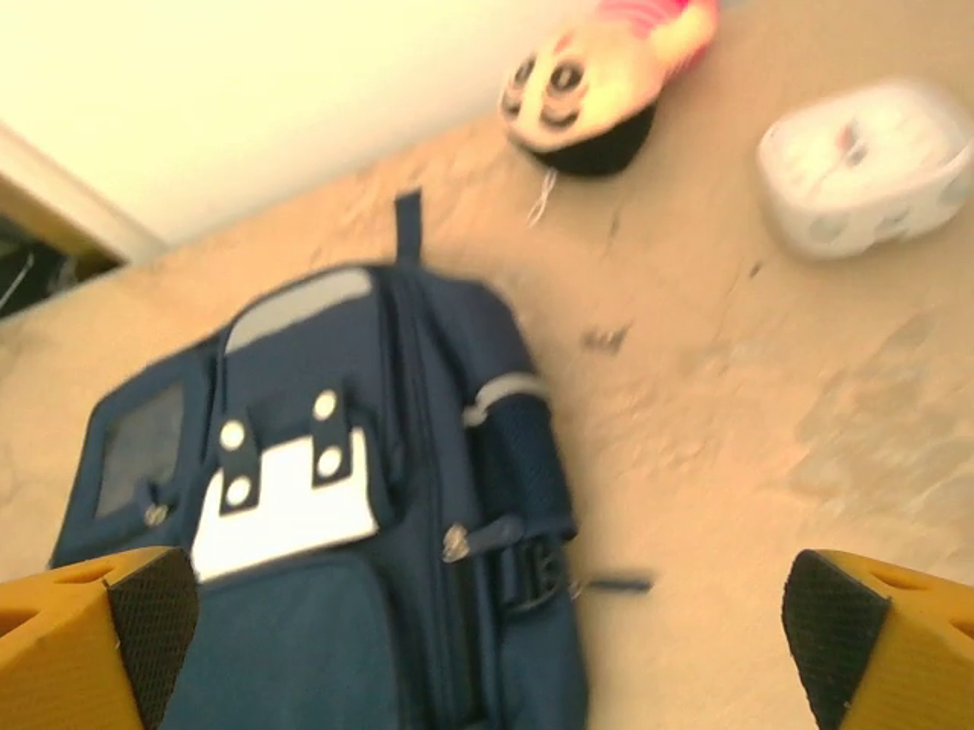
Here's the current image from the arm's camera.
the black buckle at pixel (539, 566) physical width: 25 millimetres
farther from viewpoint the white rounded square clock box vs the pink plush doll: the pink plush doll
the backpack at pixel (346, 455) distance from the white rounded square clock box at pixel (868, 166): 315 millimetres
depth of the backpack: 312 millimetres
